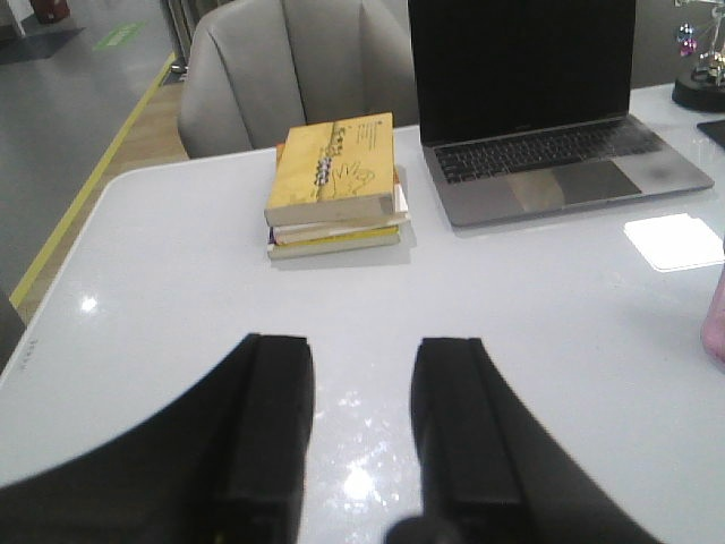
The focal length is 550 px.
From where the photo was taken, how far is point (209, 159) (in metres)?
0.872

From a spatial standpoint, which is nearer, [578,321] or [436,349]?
[436,349]

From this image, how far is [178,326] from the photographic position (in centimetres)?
57.1

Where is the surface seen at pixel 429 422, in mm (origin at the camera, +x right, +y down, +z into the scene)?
(11, 28, 89)

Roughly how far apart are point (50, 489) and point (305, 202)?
555mm

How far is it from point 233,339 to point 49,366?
0.182m

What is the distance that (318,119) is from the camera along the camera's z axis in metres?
1.165

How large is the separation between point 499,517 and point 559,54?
2.592 ft

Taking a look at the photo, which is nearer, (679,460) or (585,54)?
(679,460)

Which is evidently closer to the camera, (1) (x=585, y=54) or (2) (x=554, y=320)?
(2) (x=554, y=320)

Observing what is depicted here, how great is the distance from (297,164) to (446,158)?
21.2cm

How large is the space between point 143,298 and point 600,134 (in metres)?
0.620

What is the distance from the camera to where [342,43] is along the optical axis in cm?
108.1

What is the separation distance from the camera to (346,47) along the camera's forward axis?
1082mm

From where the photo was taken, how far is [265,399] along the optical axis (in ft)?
0.306

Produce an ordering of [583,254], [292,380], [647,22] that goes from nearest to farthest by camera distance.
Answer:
[292,380] → [583,254] → [647,22]

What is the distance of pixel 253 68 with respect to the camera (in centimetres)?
107.6

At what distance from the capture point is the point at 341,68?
43.34 inches

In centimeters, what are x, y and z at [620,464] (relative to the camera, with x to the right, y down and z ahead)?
(18.2, 15.4, 39.8)

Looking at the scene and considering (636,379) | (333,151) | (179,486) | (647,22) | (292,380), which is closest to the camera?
(179,486)

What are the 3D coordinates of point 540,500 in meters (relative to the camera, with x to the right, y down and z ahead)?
(0.022, 0.031, 0.069)

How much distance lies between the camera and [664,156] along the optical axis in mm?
695

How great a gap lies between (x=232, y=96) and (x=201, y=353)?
0.664 meters
